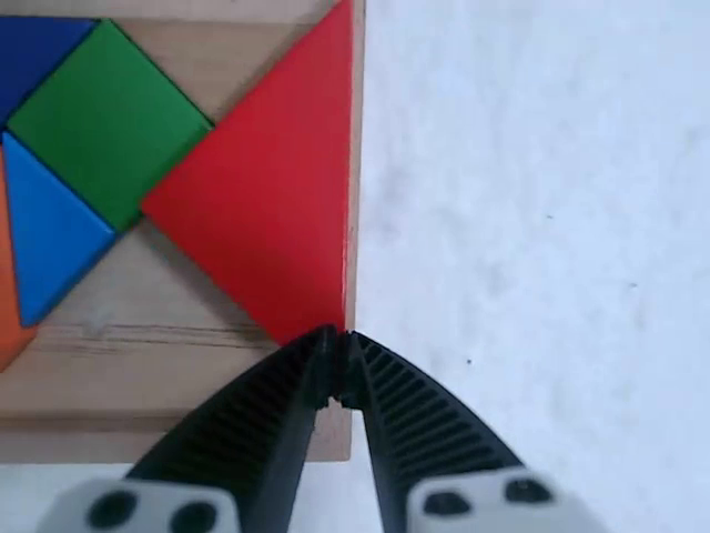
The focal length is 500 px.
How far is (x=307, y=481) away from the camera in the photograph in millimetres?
151

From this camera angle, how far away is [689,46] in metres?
0.135

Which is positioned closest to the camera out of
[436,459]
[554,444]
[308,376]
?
[436,459]

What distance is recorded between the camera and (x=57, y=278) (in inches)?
5.12

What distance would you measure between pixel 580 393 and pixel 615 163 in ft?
0.219

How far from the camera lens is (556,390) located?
5.83 inches

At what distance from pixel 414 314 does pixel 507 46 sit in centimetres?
7.6

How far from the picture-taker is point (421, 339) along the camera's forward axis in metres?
0.144

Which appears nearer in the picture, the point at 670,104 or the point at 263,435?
the point at 263,435

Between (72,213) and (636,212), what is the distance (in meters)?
0.151

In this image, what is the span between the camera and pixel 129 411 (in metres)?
0.142

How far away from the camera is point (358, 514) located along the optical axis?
0.499 ft

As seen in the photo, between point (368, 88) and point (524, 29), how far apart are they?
44 mm

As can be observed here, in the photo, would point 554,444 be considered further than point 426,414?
Yes

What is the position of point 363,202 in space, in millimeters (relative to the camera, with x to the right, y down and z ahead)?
(-1, -18, 136)

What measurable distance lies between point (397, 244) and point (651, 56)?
0.085 meters

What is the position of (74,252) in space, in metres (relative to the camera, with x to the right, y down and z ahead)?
(-0.075, -0.004, 0.129)

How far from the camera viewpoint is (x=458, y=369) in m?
0.146

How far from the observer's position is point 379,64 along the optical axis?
0.130 meters

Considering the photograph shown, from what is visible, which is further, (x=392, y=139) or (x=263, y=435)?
(x=392, y=139)

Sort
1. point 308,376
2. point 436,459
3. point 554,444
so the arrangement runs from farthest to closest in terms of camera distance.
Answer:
point 554,444 → point 308,376 → point 436,459

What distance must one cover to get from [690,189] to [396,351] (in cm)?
9.4

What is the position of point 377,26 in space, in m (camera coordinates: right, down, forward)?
(0.003, -0.061, 0.128)
